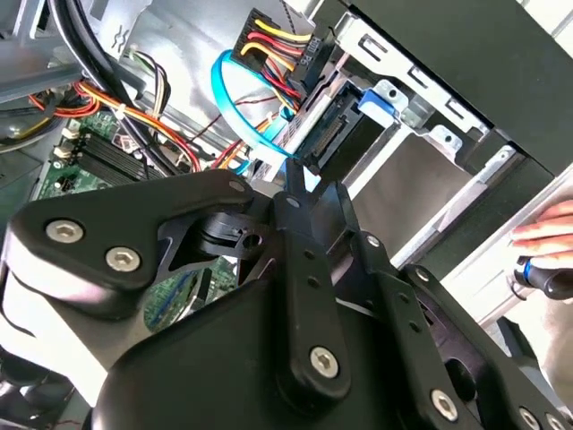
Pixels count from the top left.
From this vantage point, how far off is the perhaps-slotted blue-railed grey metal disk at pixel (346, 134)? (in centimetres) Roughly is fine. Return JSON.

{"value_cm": 17}

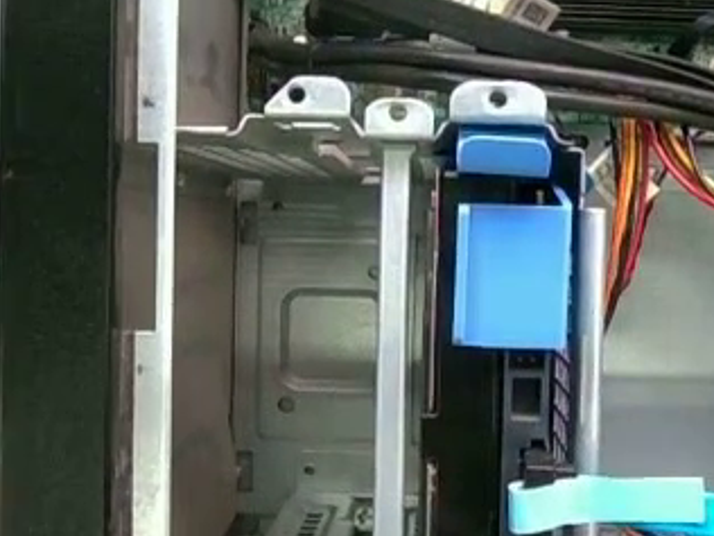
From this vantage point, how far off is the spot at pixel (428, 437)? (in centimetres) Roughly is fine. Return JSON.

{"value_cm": 17}

